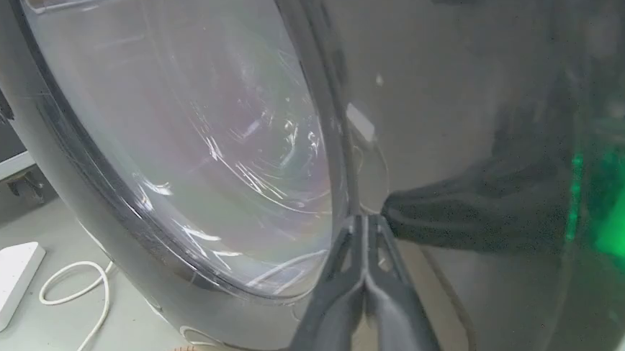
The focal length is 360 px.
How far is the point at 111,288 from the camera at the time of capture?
770mm

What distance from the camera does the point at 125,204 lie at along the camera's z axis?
1.156 feet

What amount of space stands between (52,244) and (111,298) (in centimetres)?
30.6

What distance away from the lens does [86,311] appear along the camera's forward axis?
72.7 cm

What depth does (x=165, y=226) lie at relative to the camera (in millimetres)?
340

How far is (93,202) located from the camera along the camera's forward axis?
355 millimetres

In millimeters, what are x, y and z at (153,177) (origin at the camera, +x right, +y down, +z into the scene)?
(-142, 3, 337)

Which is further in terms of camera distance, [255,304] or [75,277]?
[75,277]

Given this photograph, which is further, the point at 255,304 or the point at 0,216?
the point at 0,216

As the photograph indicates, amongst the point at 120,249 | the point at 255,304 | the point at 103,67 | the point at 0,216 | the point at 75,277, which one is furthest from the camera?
the point at 0,216

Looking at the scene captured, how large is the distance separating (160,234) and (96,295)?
555 millimetres

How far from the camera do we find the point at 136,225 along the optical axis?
34.7 cm

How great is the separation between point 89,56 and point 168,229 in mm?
153

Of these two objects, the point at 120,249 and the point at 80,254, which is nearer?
the point at 120,249

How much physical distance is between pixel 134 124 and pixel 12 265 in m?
0.773

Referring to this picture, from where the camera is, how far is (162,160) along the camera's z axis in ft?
1.075

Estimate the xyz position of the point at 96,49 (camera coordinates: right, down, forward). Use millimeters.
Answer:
(-166, -96, 298)

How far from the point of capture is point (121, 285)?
77.1 centimetres

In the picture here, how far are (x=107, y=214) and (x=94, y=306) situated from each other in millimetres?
510

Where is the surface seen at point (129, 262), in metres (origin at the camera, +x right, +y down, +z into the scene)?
(-0.175, 0.084, 0.353)

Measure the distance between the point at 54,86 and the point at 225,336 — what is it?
0.838ft

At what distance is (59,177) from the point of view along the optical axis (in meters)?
0.357

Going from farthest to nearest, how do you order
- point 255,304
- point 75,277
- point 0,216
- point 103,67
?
point 0,216 > point 75,277 > point 103,67 > point 255,304
